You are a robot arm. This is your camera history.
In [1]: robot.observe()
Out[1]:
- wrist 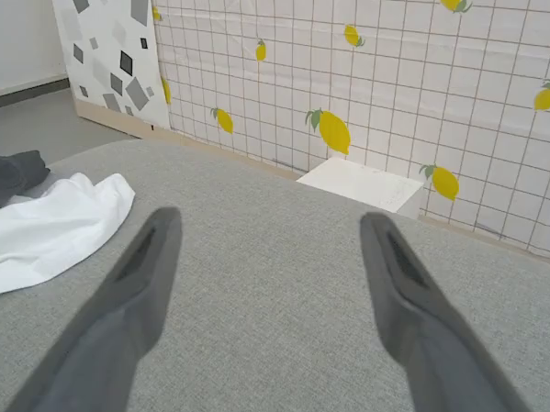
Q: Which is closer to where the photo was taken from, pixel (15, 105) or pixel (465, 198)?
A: pixel (465, 198)
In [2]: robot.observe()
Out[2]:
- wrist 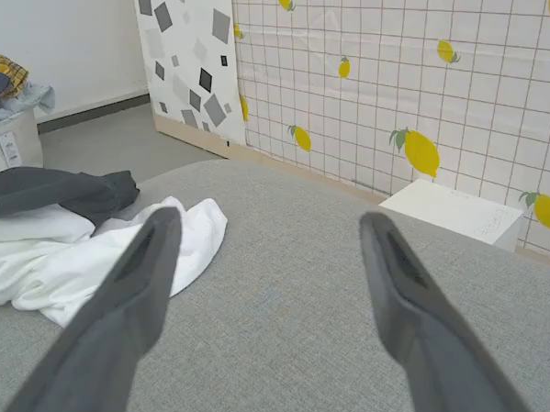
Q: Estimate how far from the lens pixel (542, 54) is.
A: 73.9 centimeters
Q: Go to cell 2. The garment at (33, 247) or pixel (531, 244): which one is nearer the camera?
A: the garment at (33, 247)
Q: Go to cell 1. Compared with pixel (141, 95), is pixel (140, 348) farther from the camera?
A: no
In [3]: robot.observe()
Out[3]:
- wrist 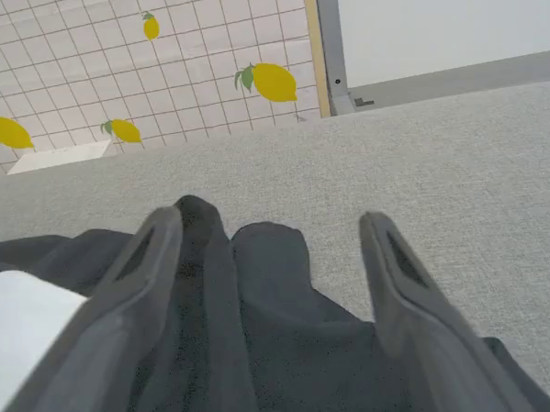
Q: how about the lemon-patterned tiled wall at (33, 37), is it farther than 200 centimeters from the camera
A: no
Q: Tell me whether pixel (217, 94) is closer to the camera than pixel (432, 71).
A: yes
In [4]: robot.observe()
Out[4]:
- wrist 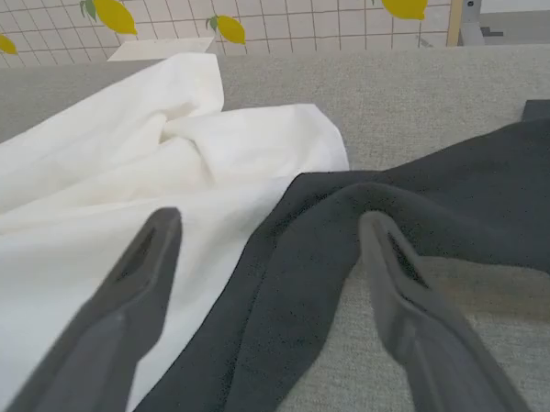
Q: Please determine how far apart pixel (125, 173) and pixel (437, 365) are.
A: 19.3 centimeters
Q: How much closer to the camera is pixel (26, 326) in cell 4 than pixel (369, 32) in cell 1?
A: 66.8 centimeters
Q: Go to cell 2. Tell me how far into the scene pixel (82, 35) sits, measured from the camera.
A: 183.6 centimeters
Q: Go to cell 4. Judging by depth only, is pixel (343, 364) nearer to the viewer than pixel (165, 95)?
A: yes
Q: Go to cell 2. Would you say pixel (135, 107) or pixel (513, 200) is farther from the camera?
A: pixel (135, 107)
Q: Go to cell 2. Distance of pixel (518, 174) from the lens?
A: 84.7 centimeters
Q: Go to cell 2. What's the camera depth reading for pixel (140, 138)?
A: 175.6 centimeters
